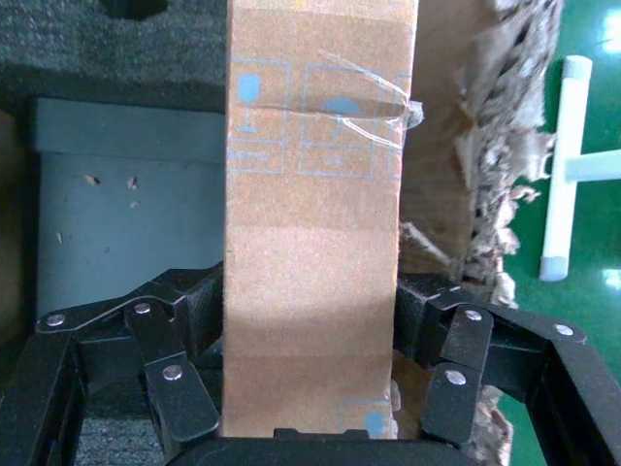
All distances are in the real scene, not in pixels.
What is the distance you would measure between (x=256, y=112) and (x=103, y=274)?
340 millimetres

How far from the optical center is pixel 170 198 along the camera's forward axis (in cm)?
39.5

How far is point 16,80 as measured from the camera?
0.285 metres

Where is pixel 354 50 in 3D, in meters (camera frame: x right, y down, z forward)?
(0.012, -0.050, 0.119)

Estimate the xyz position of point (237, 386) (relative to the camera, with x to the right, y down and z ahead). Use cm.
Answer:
(-2.2, 4.6, 12.3)

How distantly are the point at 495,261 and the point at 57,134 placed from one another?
1.144ft

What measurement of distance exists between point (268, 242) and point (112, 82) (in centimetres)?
23.5

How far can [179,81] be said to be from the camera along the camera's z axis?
28.8 centimetres

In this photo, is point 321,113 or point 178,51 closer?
point 321,113

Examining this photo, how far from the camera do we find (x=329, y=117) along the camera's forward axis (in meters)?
0.120

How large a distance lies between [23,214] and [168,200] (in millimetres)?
134

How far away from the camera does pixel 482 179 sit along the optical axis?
14.3cm

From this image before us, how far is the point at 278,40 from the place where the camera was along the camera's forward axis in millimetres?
115

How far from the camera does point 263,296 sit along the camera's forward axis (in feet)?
0.399

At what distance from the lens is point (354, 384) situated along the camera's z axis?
0.128 m

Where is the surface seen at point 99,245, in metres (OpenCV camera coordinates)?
(-0.202, 0.012, 0.389)

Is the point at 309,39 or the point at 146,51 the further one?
the point at 146,51

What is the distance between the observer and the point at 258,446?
0.231 feet

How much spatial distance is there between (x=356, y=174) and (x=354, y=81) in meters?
0.026

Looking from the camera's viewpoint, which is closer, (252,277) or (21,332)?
(252,277)

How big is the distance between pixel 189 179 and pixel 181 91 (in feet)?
0.348
